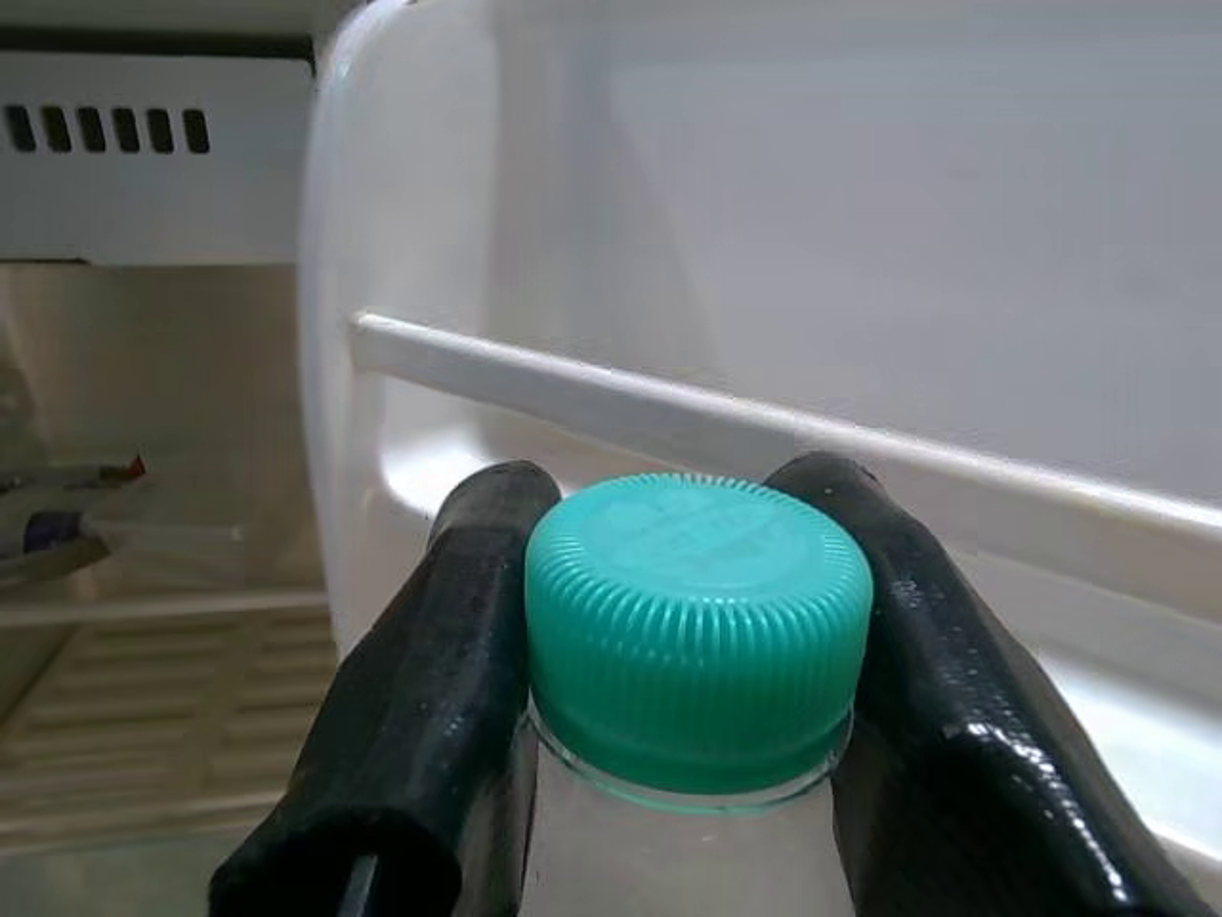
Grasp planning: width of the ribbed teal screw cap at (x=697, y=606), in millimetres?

around 28 mm

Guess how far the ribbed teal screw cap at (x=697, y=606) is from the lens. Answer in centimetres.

around 6.0 cm

